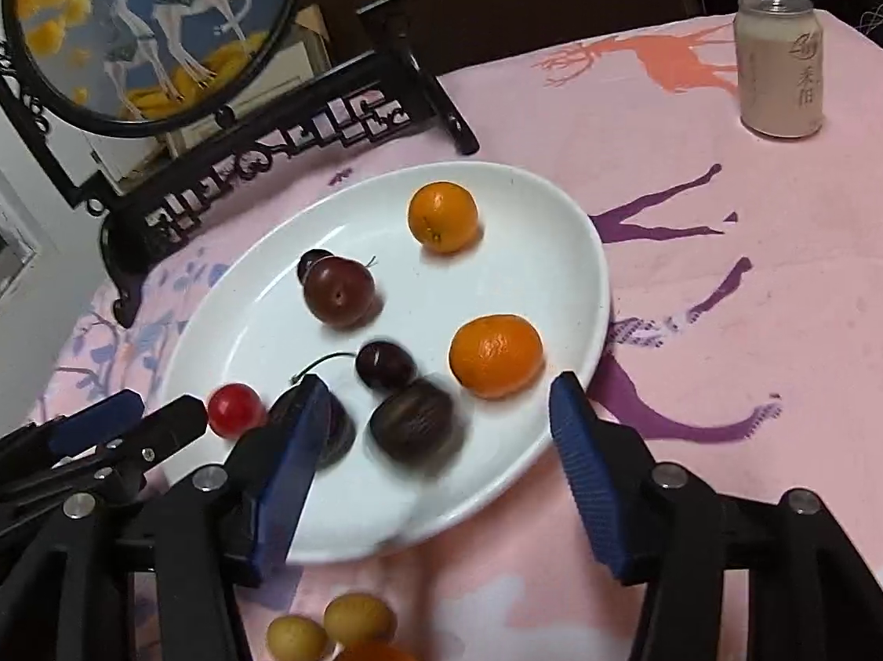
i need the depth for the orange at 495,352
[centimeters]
I'd estimate 18.9 centimeters.
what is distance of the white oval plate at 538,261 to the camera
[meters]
I'd say 0.251 meters.
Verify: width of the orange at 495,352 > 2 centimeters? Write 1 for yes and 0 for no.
1
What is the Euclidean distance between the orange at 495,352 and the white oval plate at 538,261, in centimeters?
Looks like 7.8 centimeters.
